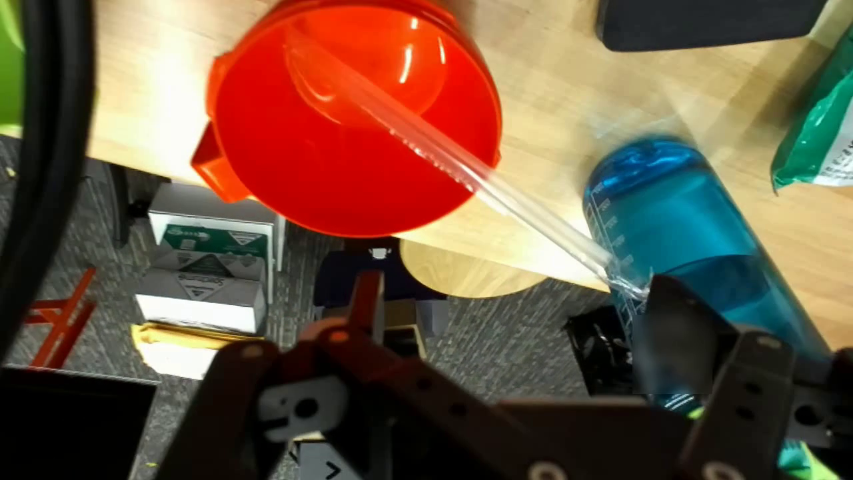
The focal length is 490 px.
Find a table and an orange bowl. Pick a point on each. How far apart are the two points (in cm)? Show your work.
Table: at (546, 80), depth ≈ 30.7 cm
Orange bowl: at (320, 179), depth ≈ 29.6 cm
Difference in the image plane ≈ 15.3 cm
Depth difference = 30.7 - 29.6 = 1.1 cm
Total distance = √(difference in the image plane² + depth difference²) = √(15.3² + 1.1²) = 15.3 cm
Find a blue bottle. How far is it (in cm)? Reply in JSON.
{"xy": [700, 206], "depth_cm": 29.9}
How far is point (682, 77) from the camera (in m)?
0.308
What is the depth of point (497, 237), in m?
0.422
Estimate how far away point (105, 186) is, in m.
1.598
